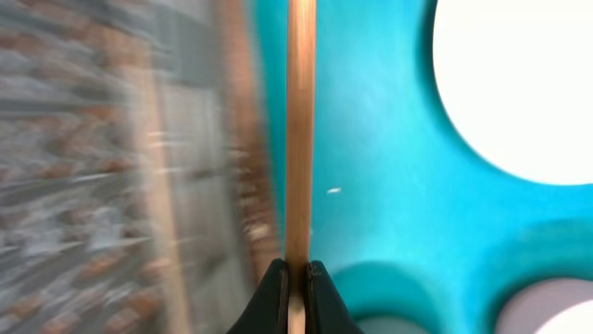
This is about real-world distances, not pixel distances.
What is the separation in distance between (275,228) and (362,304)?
92 millimetres

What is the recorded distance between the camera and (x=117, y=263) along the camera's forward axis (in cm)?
22.9

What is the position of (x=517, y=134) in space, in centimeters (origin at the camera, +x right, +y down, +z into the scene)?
(14.6, -2.2, 19.8)

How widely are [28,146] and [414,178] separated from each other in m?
0.275

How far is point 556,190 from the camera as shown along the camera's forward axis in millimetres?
211

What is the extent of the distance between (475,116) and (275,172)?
14.0 cm

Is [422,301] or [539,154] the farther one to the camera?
[422,301]

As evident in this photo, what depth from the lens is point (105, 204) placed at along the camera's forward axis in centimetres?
22.0

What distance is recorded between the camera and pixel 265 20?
0.203m

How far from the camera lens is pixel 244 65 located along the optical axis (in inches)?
8.26

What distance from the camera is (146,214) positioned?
0.724ft

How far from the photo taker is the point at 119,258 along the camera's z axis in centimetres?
22.8

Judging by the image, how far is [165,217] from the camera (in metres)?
0.222

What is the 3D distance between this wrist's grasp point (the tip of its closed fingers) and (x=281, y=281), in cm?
1.9

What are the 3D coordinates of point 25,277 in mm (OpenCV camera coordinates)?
(-210, 85, 230)

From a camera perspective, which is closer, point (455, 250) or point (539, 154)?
point (539, 154)

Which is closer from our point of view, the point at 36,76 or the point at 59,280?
the point at 36,76

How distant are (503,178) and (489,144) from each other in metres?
0.036

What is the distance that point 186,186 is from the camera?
21.9cm

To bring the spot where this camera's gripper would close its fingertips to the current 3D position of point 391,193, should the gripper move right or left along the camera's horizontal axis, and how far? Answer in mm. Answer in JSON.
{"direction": "right", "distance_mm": 69}

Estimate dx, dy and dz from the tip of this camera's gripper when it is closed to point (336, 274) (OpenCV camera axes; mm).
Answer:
(31, 49, 138)

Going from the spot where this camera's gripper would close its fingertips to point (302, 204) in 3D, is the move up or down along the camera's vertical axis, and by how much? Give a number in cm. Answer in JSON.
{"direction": "up", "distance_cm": 2.3}

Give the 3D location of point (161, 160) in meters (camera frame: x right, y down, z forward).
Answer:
(-0.096, -0.005, 0.213)

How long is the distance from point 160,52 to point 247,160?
9.3cm

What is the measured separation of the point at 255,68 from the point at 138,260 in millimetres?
168
